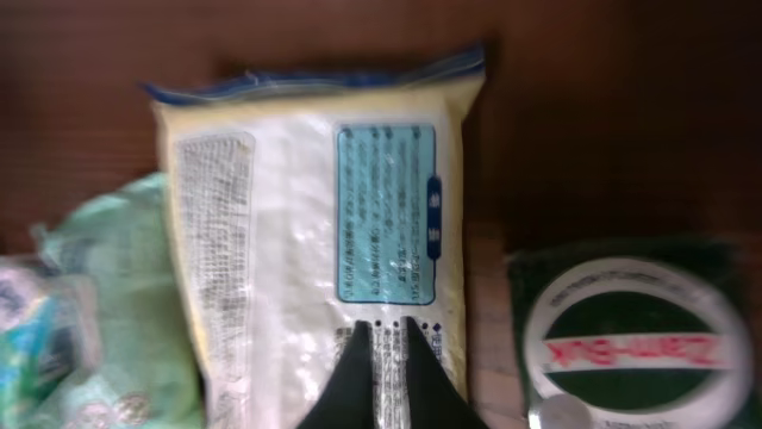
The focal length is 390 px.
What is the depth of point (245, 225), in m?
0.135
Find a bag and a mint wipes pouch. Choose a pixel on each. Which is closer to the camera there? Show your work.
Bag: pixel (316, 173), depth ~ 13.3 cm
Mint wipes pouch: pixel (136, 392), depth ~ 15.8 cm
Compare the depths: 13.3 < 15.8
Closer: bag
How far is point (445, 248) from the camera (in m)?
0.127
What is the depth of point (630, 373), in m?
0.113
